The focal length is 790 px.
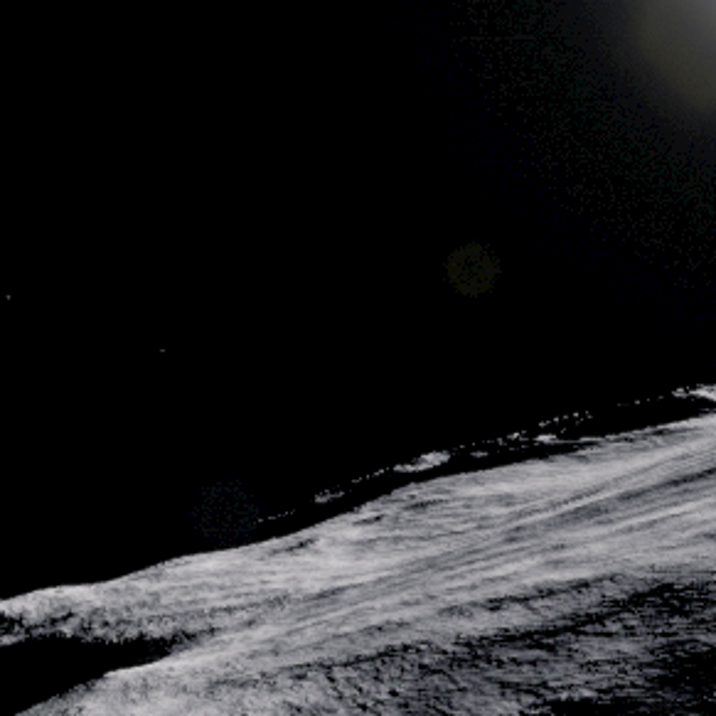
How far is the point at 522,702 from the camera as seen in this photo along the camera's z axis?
59.8 metres

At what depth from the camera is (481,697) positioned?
6354 cm

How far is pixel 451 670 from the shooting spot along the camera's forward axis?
72213 mm

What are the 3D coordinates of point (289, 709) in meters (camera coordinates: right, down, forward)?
(-6.50, 33.94, 74.60)

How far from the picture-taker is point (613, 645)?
64.2m

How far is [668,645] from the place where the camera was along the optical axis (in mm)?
59690

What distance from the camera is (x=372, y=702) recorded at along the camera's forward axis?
230 feet

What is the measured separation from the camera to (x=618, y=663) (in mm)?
60260

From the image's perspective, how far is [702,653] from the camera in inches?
2194

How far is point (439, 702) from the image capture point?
214 feet
